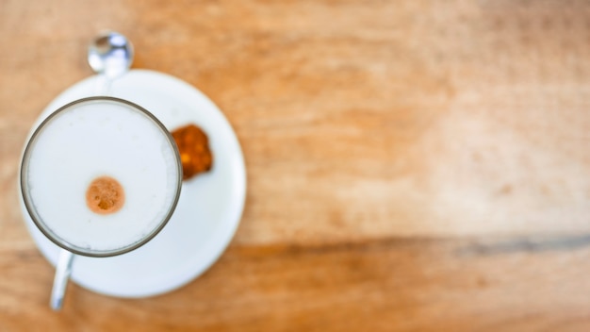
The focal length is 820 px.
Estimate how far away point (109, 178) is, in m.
0.461
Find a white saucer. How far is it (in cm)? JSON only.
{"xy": [194, 206], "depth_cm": 51.5}
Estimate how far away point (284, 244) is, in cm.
53.8
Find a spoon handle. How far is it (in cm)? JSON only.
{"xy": [61, 279], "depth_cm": 47.9}
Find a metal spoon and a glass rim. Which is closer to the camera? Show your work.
Metal spoon: pixel (107, 71), depth ~ 52.5 cm
Glass rim: pixel (39, 219), depth ~ 45.5 cm
Compare the depths: 45.5 < 52.5
Answer: glass rim
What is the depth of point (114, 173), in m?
0.462
